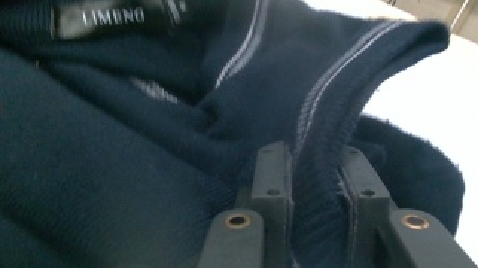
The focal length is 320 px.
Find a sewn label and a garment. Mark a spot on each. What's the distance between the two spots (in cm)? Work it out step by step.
Sewn label: pixel (90, 18), depth ≈ 17.0 cm
Garment: pixel (122, 116), depth ≈ 13.9 cm
Difference across the image ≈ 6.4 cm
Depth difference = 17.0 - 13.9 = 3.1 cm
Straight-line distance = sqrt(difference across the image^2 + depth difference^2) = sqrt(6.4^2 + 3.1^2) = 7.1 cm
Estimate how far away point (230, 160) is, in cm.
11.7
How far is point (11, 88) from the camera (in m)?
0.130
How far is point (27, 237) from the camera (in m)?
0.093
